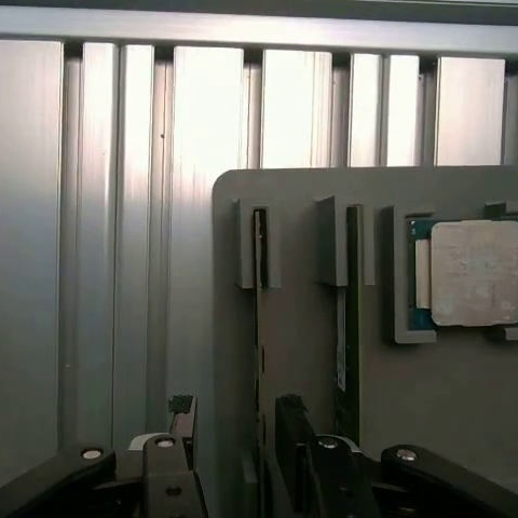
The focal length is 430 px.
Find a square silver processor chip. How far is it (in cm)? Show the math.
Position in the image: (478, 275)
Edges: (476, 220), (476, 326)
Size in pixels = 326 − 220 = 106 px
Actual size ≈ 4.3 cm
Distance from the camera = focal length × actual size / size in pixels = 430 × 4.3 / 106 = 17.4 cm
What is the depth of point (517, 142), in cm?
19.3
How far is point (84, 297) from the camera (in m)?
0.189
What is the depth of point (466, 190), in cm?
18.6
